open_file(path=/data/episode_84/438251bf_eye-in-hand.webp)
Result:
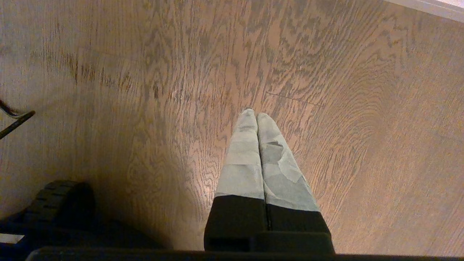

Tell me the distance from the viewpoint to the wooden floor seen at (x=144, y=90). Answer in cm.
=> 50.3 cm.
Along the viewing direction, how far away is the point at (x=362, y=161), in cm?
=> 56.1 cm.
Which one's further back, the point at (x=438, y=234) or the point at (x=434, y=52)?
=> The point at (x=438, y=234).
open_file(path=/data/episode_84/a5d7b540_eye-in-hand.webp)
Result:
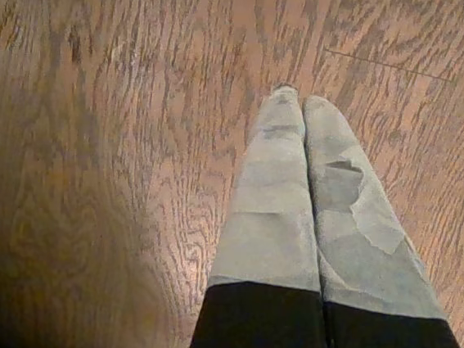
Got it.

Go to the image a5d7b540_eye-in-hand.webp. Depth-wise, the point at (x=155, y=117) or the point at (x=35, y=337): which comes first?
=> The point at (x=155, y=117).
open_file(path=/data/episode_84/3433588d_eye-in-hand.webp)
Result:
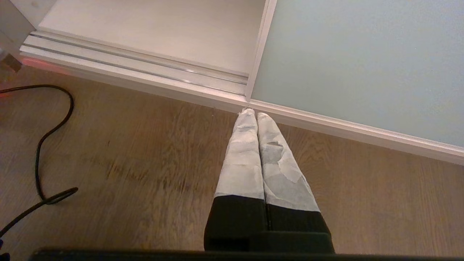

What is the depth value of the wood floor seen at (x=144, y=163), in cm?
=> 72.2 cm.
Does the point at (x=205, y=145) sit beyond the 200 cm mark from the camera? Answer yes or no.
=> No.
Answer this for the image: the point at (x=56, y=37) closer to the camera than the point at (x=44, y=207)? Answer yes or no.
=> No.
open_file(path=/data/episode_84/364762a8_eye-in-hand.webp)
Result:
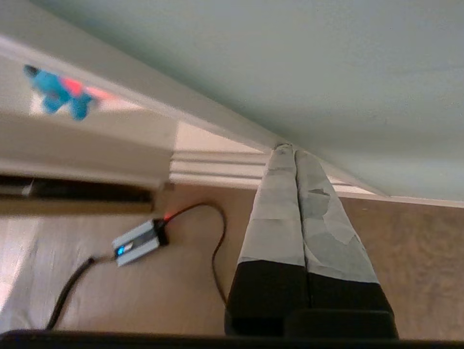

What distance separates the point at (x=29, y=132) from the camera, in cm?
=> 73.0 cm.
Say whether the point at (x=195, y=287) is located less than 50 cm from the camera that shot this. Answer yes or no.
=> No.
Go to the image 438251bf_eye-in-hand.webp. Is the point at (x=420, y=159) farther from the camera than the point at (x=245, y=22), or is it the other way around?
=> The point at (x=420, y=159).
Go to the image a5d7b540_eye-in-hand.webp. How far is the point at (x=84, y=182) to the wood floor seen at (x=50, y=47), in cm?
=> 14.2 cm.
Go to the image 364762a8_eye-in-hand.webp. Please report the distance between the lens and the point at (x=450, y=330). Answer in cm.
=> 72.1 cm.
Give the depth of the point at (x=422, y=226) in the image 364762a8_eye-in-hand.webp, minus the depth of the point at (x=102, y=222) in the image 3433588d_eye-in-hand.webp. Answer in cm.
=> 12.7 cm.
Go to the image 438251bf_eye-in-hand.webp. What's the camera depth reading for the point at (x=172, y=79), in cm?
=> 49.7 cm.
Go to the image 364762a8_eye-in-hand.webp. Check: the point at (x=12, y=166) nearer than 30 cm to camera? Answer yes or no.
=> No.
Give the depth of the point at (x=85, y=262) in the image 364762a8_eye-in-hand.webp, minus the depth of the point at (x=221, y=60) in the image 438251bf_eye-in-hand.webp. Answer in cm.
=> 93.5 cm.
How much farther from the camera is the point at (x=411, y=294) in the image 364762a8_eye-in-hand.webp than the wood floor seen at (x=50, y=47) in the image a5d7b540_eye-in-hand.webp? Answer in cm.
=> 26.9 cm.
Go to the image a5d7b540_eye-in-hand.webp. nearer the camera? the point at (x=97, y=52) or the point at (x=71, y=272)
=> The point at (x=97, y=52).
